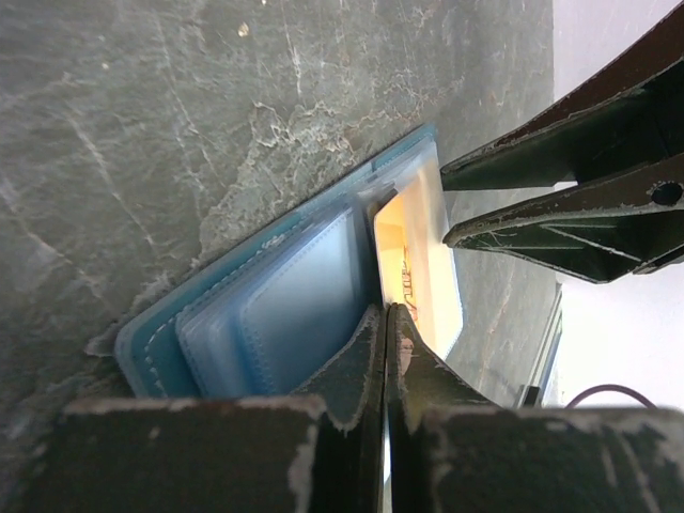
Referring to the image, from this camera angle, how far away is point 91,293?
0.282 ft

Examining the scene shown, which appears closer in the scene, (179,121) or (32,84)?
(32,84)

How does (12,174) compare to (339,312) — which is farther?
(339,312)

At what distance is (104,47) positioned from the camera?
8.5cm

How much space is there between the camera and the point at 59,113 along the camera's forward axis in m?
0.080

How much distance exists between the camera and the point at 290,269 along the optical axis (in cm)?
12.2

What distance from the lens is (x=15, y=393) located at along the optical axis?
7.7 centimetres

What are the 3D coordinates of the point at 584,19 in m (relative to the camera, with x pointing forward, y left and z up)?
(0.466, -0.258, 0.254)

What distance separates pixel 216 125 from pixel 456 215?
0.160 metres

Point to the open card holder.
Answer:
(264, 309)

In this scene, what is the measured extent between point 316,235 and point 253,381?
4.3 cm

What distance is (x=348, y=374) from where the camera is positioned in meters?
0.089

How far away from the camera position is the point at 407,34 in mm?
182

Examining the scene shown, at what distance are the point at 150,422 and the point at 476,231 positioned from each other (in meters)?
0.163

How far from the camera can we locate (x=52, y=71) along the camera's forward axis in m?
0.079

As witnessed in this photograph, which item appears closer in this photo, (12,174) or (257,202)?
(12,174)

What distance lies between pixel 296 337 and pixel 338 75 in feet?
0.265

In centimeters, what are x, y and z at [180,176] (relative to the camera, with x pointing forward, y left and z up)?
(9.9, 3.3, 1.6)
